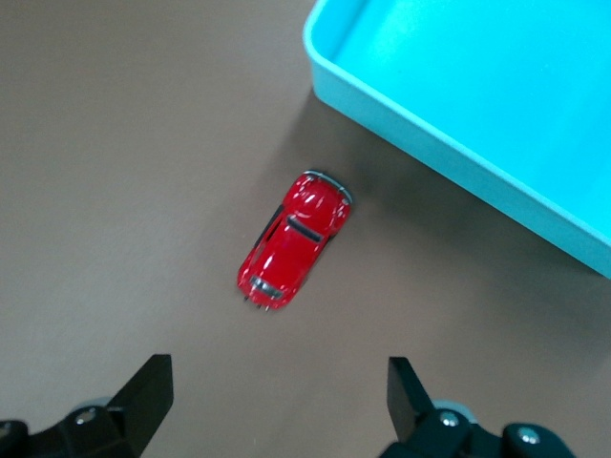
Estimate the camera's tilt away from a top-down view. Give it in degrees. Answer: 7
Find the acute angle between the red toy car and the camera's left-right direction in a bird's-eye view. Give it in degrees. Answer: 56
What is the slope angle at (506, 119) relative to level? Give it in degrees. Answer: 1
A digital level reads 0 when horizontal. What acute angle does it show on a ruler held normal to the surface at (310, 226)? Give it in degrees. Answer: 81
